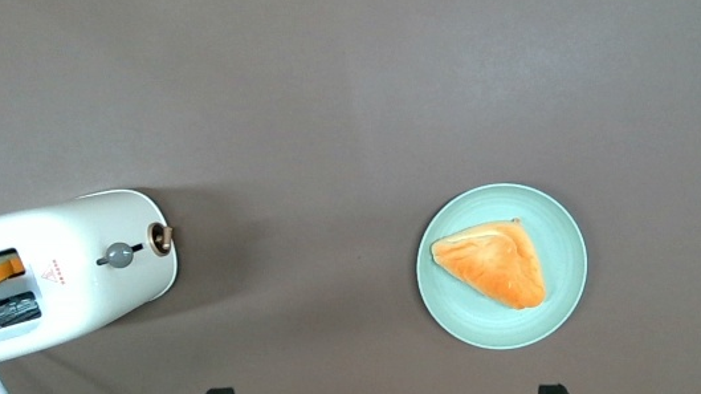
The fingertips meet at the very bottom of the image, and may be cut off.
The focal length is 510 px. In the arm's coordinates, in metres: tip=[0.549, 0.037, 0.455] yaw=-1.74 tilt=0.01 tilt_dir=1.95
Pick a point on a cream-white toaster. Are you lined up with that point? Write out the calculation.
Cream-white toaster: at (74, 272)
Going straight down, the gripper lands at: (421, 200)
Gap right in the picture: about -0.308 m
Gap up in the picture: about -0.038 m
Picture right, in the arm's axes = (cos(yaw), sin(yaw)) = (cos(-1.74), sin(-1.74)) = (-0.168, -0.986)
Picture up, in the arm's axes = (-sin(yaw), cos(yaw)) = (0.986, -0.168)
Move = gap right * picture right + gap up * picture up = -0.308 * (-0.168, -0.986) + (-0.038) * (0.986, -0.168) = (0.014, 0.310) m
Target = tip + move = (0.549, 0.037) + (0.014, 0.310) = (0.563, 0.347) m
Distance to move = sqrt(0.014^2 + 0.310^2) = 0.310 m
Lined up (within 0.02 m)? 0.310 >= 0.02, so no
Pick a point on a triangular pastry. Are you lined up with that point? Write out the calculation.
Triangular pastry: at (494, 263)
Going straight down, the gripper lands at: (421, 200)
Gap right in the picture: about 0.081 m
Gap up in the picture: about -0.066 m
Picture right, in the arm's axes = (cos(yaw), sin(yaw)) = (cos(-1.74), sin(-1.74)) = (-0.168, -0.986)
Picture up, in the arm's axes = (-sin(yaw), cos(yaw)) = (0.986, -0.168)
Move = gap right * picture right + gap up * picture up = 0.081 * (-0.168, -0.986) + (-0.066) * (0.986, -0.168) = (-0.079, -0.069) m
Target = tip + move = (0.549, 0.037) + (-0.079, -0.069) = (0.470, -0.032) m
Distance to move = sqrt((-0.079)^2 + (-0.069)^2) = 0.105 m
Lined up (within 0.02 m)? 0.105 >= 0.02, so no
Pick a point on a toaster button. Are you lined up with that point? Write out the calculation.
Toaster button: at (121, 258)
Going straight down, the gripper lands at: (421, 200)
Gap right in the picture: about -0.276 m
Gap up in the picture: about -0.030 m
Picture right, in the arm's axes = (cos(yaw), sin(yaw)) = (cos(-1.74), sin(-1.74)) = (-0.168, -0.986)
Picture up, in the arm's axes = (-sin(yaw), cos(yaw)) = (0.986, -0.168)
Move = gap right * picture right + gap up * picture up = -0.276 * (-0.168, -0.986) + (-0.030) * (0.986, -0.168) = (0.017, 0.277) m
Target = tip + move = (0.549, 0.037) + (0.017, 0.277) = (0.566, 0.314) m
Distance to move = sqrt(0.017^2 + 0.277^2) = 0.278 m
Lined up (within 0.02 m)? 0.278 >= 0.02, so no
